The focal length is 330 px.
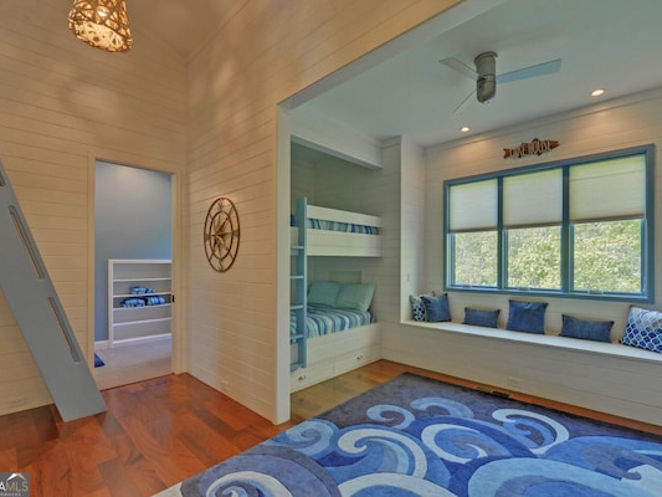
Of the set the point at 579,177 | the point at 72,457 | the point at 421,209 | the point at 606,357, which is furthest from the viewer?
the point at 421,209

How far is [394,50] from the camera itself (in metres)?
2.07

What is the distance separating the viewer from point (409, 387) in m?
3.62

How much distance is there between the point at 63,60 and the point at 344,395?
4.44 m

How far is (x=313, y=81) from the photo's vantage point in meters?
2.53

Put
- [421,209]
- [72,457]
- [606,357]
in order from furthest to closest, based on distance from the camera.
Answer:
[421,209], [606,357], [72,457]

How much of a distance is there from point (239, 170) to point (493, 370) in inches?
139

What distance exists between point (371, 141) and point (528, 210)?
2308mm

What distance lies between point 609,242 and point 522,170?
4.21ft

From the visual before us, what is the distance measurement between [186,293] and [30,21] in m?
3.06

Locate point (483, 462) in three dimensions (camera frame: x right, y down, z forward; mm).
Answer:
(1080, 1506, 2239)

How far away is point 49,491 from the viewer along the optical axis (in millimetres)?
2108

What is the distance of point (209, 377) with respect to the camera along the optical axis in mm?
3807

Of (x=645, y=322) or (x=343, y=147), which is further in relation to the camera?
(x=343, y=147)

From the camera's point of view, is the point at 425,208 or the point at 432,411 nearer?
the point at 432,411

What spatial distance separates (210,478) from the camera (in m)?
2.18

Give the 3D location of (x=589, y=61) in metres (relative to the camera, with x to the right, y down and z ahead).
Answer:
(2.30, -1.66, 2.75)

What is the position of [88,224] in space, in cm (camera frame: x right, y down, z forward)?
(-251, -25, 363)

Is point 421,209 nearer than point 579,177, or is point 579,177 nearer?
point 579,177

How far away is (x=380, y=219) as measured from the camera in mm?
4802

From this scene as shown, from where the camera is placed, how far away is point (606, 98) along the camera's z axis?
3.39 m

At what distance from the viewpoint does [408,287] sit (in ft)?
15.3

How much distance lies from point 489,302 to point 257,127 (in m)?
3.56
